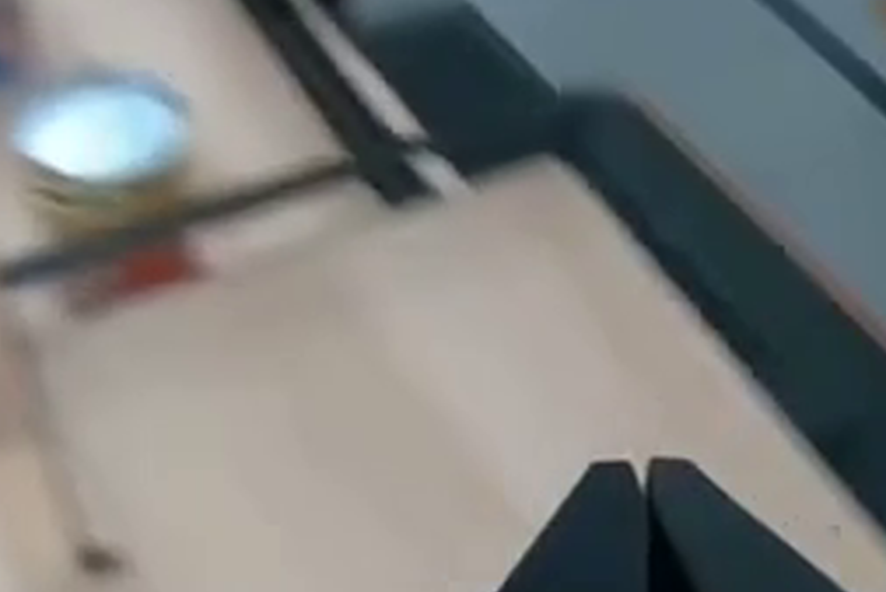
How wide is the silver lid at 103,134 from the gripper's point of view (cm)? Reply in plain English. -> The silver lid at 103,134 is approximately 6.9 centimeters in width.
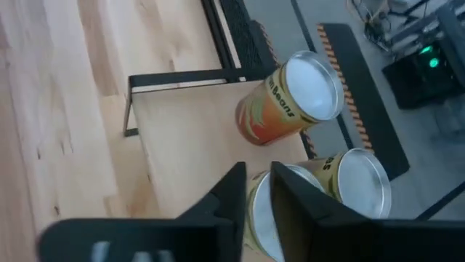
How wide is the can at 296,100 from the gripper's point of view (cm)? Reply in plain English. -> The can at 296,100 is approximately 6.1 centimeters in width.
